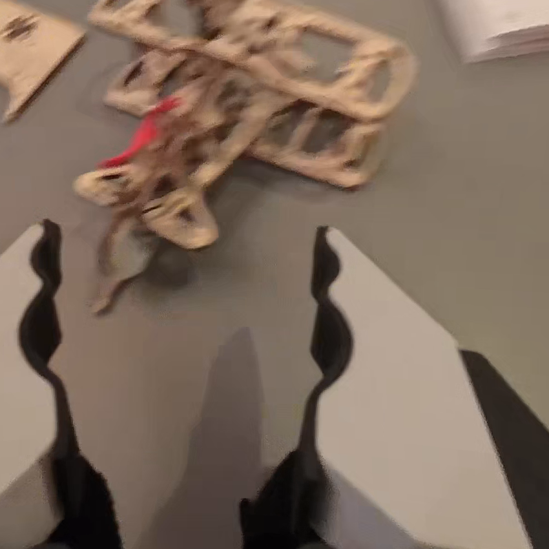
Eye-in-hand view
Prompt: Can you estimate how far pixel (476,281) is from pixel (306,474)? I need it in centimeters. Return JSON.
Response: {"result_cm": 16.3}

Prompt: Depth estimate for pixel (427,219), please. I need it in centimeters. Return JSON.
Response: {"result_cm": 23.1}

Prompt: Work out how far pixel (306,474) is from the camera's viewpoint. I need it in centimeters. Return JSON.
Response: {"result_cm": 7.6}

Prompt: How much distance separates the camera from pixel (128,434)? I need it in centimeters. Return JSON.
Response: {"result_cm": 18.4}

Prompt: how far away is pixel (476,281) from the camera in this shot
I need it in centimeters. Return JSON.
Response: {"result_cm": 21.9}

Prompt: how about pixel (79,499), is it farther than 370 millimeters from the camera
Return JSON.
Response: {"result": false}

